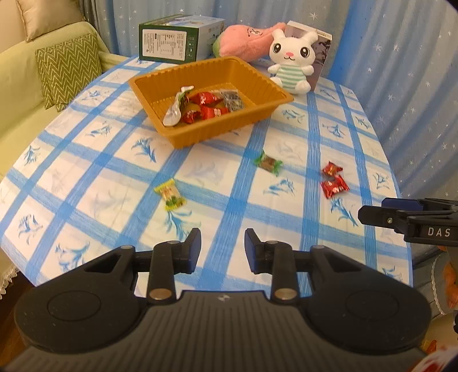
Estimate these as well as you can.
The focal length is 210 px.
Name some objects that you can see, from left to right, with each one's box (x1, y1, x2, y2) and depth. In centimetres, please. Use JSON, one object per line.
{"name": "green zigzag pillow", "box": [35, 33, 101, 112], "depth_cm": 82.0}
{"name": "orange plastic basket", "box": [129, 57, 293, 148], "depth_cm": 42.0}
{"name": "green cardboard box", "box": [139, 15, 224, 64], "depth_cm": 50.7}
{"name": "yellow wrapped candy", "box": [154, 179, 186, 211], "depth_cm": 29.5}
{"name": "red wrapped candy", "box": [181, 110, 201, 124], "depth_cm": 39.0}
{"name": "red wrapped candy", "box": [189, 92, 222, 105], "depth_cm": 40.3}
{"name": "red wrapped candy", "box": [200, 106, 229, 120], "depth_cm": 38.2}
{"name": "pink plush toy", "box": [213, 22, 286, 62], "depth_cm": 54.1}
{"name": "green wrapped candy", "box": [254, 150, 283, 176], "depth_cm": 34.6}
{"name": "white bunny plush toy", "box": [268, 29, 318, 94], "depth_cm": 45.6}
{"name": "red wrapped candy", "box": [321, 175, 349, 199], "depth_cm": 33.3}
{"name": "red wrapped candy", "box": [322, 161, 343, 177], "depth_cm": 35.5}

